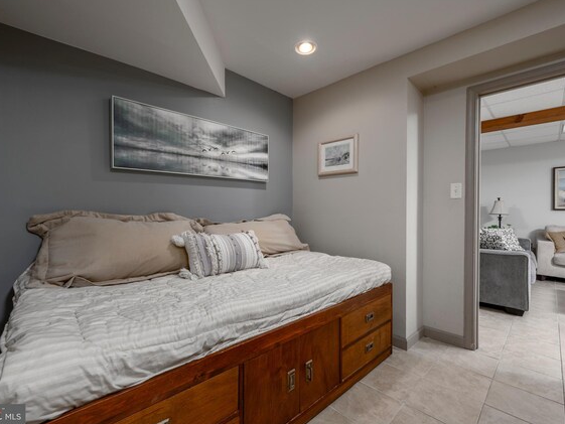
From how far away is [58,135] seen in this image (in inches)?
64.9

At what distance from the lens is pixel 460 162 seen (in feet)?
7.39

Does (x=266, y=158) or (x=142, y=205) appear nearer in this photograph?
(x=142, y=205)

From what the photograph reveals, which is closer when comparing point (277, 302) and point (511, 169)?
point (277, 302)

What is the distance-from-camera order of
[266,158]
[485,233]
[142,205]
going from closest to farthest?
[142,205], [266,158], [485,233]

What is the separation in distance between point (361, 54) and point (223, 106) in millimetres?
1249

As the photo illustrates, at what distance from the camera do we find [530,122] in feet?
12.0

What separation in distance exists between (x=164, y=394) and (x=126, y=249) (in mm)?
908

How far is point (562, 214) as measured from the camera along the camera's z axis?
15.9 feet

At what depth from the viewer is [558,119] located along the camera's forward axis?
3540 mm

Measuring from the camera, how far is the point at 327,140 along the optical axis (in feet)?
8.96

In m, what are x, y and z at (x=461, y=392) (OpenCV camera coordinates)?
(1.11, 1.12, 1.69)

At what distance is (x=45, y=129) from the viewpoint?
1608 mm

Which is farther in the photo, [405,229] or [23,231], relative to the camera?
[405,229]

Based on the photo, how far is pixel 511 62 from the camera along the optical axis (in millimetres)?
1997

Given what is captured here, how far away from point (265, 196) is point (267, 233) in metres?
0.56

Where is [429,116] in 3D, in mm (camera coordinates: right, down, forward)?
(1311, -856, 2436)

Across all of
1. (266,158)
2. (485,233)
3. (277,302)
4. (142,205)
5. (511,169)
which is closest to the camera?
(277,302)

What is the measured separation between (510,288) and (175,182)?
11.7 feet

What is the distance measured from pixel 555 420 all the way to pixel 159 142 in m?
2.94

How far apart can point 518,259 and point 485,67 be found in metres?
2.03

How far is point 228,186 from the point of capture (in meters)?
2.49

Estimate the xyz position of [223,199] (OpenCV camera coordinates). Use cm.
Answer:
(-55, -11, 246)
